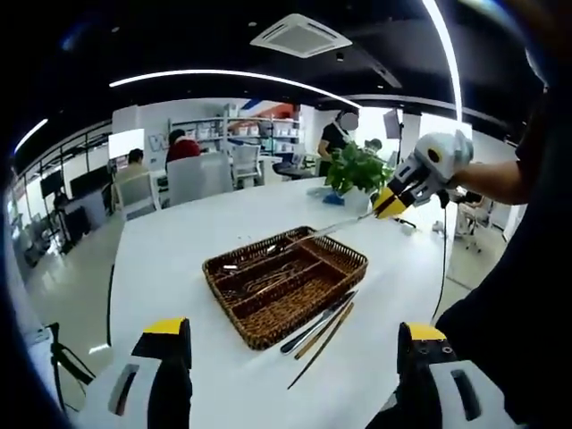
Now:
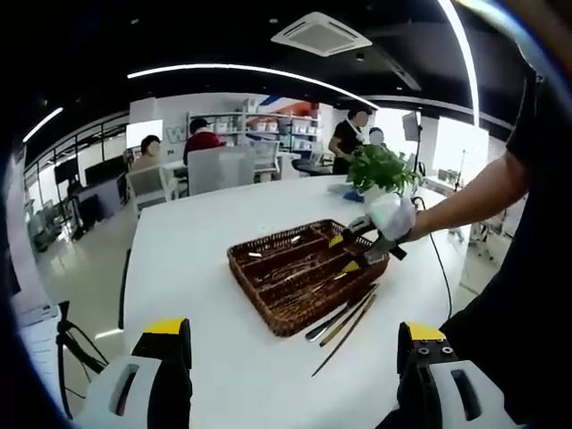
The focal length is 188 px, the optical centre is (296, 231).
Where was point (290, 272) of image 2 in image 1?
[265, 283]
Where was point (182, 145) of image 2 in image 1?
[165, 153]
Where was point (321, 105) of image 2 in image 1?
[302, 107]
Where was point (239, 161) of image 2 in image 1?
[219, 168]
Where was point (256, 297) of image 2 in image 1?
[230, 312]
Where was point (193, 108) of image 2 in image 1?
[175, 115]
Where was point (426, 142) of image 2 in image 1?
[408, 139]
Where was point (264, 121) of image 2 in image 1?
[245, 126]
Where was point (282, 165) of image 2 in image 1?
[264, 169]
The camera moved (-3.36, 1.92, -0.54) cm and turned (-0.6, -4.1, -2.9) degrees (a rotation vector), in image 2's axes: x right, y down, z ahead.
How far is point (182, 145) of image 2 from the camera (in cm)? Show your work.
Match in image 1: (165, 153)
Lens distortion: too large to triangulate
Depth ≈ 425.8 cm
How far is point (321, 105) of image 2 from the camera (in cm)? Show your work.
Match in image 1: (302, 107)
Lens distortion: too large to triangulate
Depth ≈ 545.6 cm
